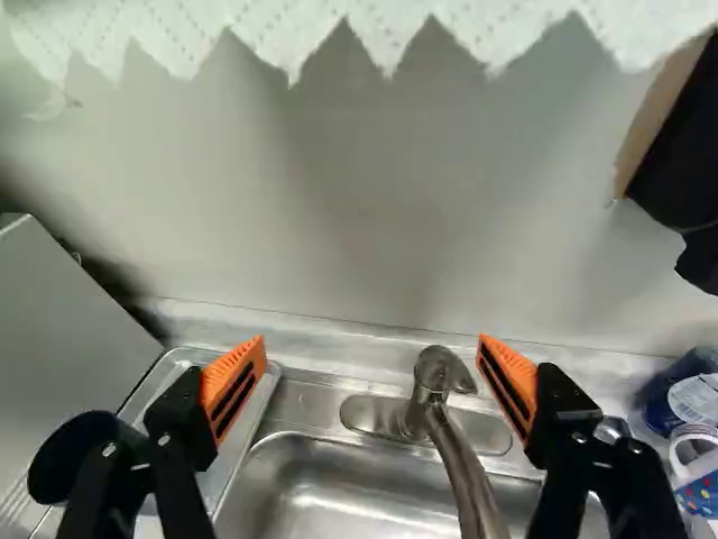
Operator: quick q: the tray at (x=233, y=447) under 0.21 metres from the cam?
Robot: Nope
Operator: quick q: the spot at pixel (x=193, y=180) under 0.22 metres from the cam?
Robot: Nope
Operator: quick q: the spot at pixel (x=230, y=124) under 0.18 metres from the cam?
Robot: Nope
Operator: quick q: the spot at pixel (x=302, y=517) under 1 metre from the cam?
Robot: Yep
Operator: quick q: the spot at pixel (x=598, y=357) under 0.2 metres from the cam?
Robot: Nope
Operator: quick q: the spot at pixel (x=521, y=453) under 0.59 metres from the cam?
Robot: Yep
